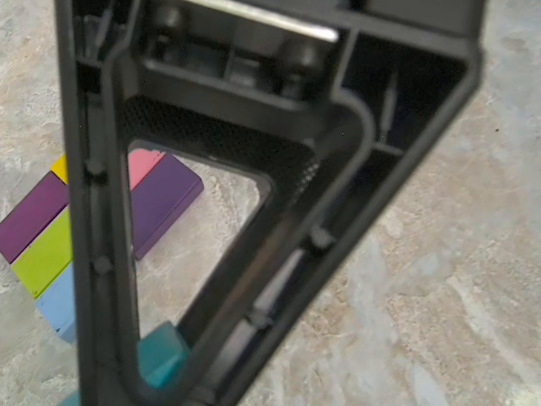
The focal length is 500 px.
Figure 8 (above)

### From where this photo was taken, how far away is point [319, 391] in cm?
27.3cm

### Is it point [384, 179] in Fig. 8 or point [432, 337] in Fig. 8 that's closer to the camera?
point [384, 179] in Fig. 8

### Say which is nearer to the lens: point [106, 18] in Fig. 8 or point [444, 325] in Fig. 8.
point [106, 18] in Fig. 8

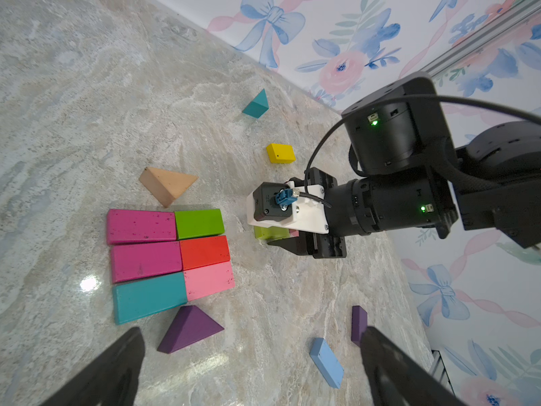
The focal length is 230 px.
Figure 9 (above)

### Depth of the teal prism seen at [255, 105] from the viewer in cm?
39.1cm

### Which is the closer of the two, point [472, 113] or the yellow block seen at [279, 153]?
the yellow block seen at [279, 153]

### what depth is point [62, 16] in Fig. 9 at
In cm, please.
23.1cm

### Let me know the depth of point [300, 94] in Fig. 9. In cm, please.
58.5cm

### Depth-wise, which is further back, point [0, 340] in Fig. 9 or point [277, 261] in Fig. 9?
point [277, 261] in Fig. 9

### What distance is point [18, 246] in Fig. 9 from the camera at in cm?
15.6cm

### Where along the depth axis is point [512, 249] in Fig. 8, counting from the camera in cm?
30.0cm

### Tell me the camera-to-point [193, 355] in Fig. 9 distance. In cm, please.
21.9cm

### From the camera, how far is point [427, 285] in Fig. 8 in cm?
29.4cm

